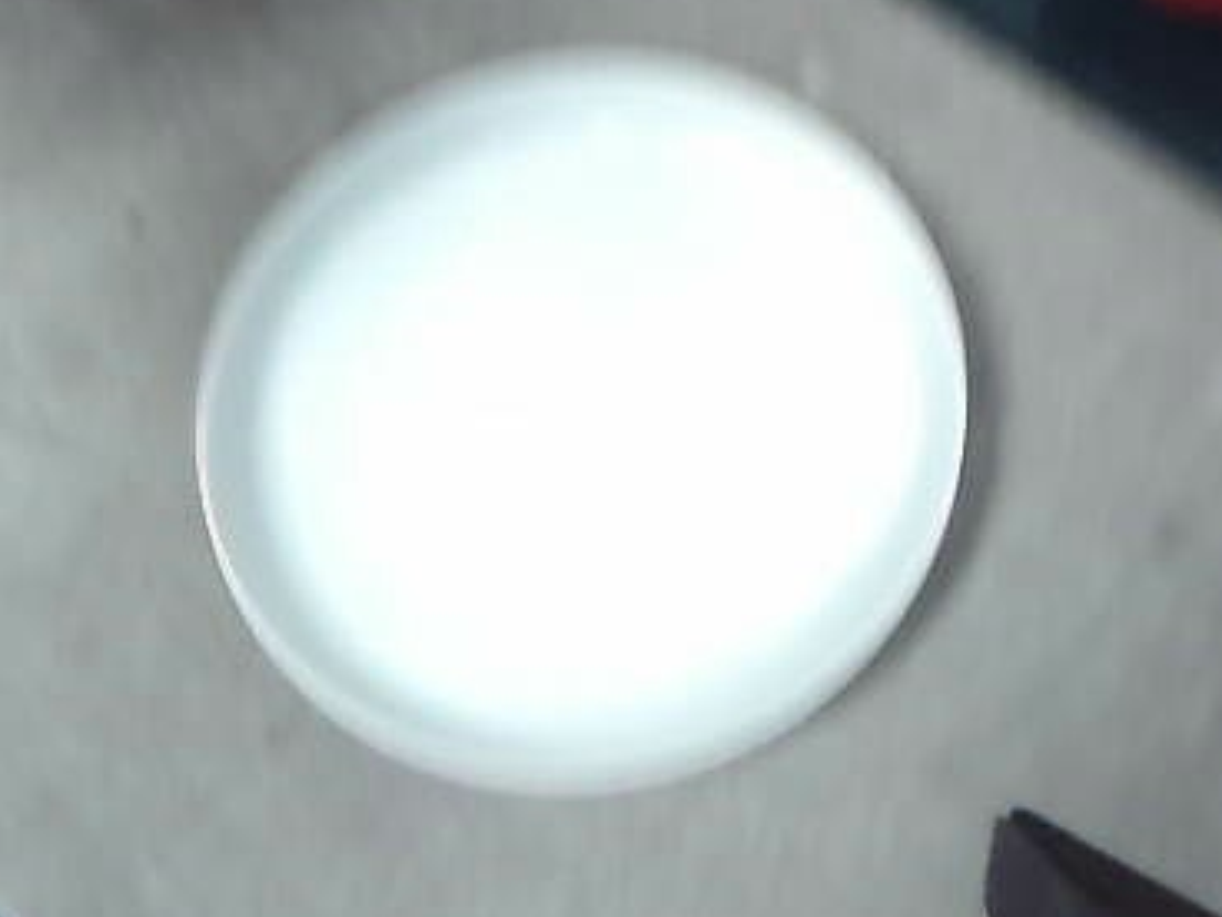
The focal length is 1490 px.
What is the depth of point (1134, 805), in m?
0.327
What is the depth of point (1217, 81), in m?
0.364
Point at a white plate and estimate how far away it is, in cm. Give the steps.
Pixel: (589, 373)
Edges: (200, 423), (964, 423)
Size in pixels = 964 − 200 = 764 px
Actual size ≈ 18.6 cm
Distance = focal length × actual size / size in pixels = 1490 × 18.6 / 764 = 36.3 cm
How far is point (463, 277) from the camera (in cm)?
39.2
